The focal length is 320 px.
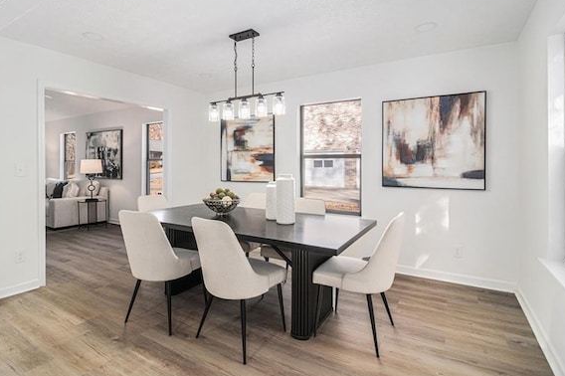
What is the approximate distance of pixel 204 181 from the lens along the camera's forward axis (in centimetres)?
524

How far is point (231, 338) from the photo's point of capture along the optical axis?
7.38ft

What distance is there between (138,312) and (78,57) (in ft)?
9.22

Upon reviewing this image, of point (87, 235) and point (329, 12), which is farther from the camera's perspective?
point (87, 235)

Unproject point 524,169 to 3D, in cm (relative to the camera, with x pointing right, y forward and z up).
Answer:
(212, 282, 16)

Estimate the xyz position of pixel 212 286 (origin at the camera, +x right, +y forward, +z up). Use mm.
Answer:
(-463, 2096, -651)

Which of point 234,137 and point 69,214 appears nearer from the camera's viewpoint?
point 234,137

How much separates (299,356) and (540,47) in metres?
2.72

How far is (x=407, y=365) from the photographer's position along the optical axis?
1971mm

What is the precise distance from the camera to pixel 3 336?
225cm

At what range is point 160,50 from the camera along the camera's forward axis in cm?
324

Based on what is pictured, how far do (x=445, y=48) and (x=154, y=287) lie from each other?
3.82 m

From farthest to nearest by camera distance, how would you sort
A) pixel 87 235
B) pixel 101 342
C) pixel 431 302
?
pixel 87 235, pixel 431 302, pixel 101 342

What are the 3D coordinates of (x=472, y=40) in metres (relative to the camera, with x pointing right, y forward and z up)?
(1.82, 3.03, 1.41)

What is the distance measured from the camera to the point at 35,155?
10.3 ft

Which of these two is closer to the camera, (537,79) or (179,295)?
(537,79)

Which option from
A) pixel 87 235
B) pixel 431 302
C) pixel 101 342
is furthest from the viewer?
pixel 87 235

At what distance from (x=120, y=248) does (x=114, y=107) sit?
3.31m

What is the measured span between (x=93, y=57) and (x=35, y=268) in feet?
7.57

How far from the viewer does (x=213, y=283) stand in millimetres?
2082

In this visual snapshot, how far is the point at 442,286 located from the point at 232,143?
3384 mm

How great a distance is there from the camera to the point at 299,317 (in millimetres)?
2240

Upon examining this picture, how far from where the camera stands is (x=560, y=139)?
80.9 inches
